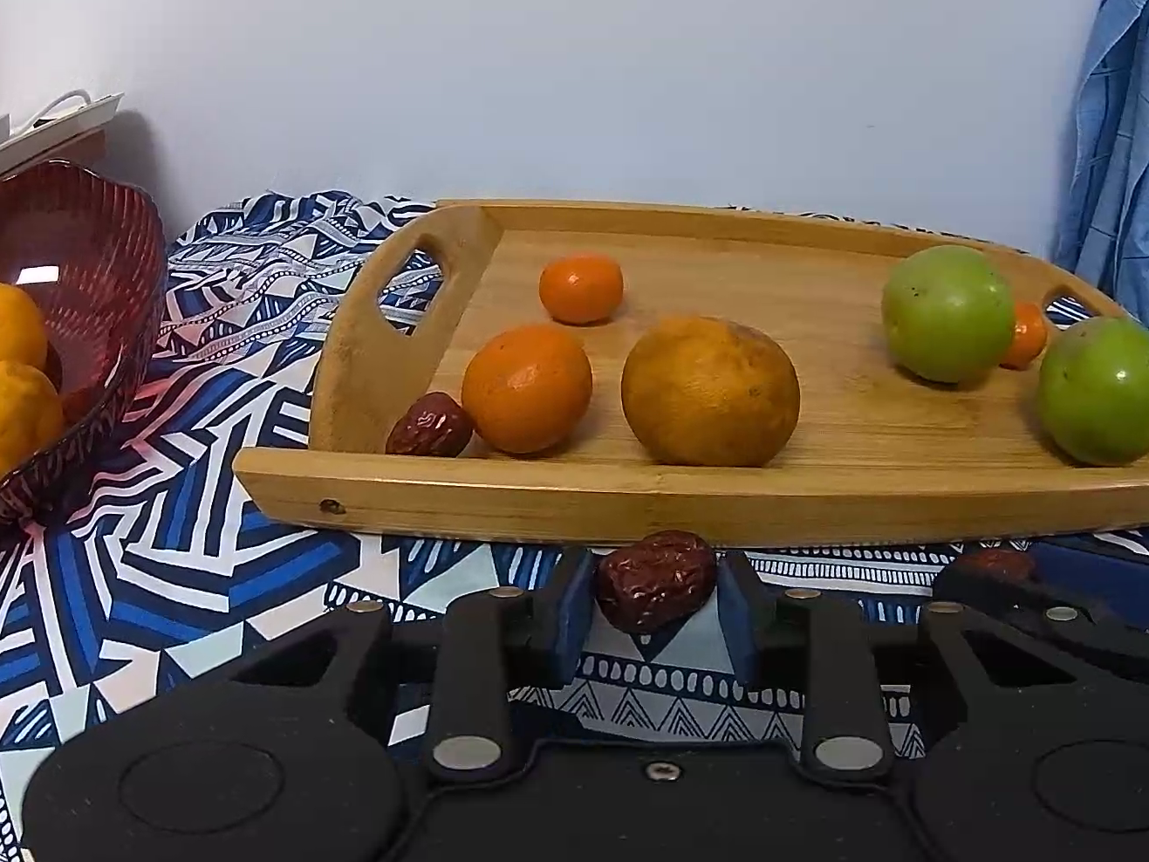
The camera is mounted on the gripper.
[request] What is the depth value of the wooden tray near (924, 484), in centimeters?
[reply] 17.3 cm
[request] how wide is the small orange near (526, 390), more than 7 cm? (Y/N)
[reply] N
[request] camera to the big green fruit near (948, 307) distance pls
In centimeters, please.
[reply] 23.0 cm
